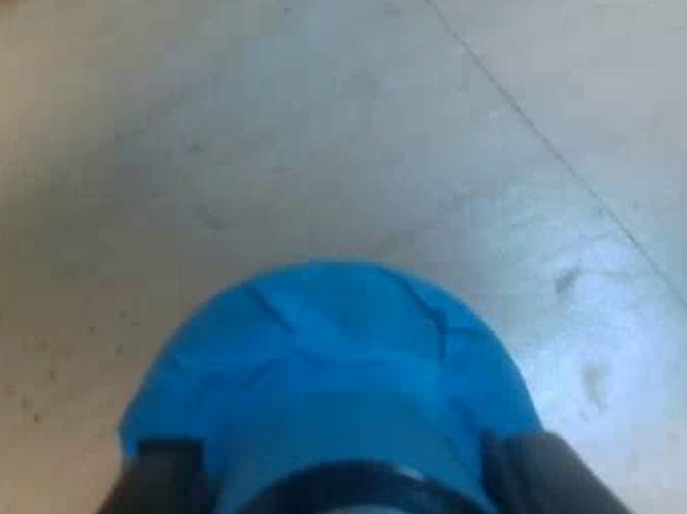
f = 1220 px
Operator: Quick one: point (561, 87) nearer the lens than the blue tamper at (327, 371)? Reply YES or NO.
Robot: NO.
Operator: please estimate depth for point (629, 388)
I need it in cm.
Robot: 20.7 cm from the camera.
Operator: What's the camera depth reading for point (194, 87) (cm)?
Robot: 20.6 cm, roughly.
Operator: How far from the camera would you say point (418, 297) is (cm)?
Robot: I'd estimate 14.6 cm.
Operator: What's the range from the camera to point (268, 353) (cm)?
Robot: Roughly 13.0 cm.
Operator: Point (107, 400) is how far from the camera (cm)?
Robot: About 20.3 cm from the camera.
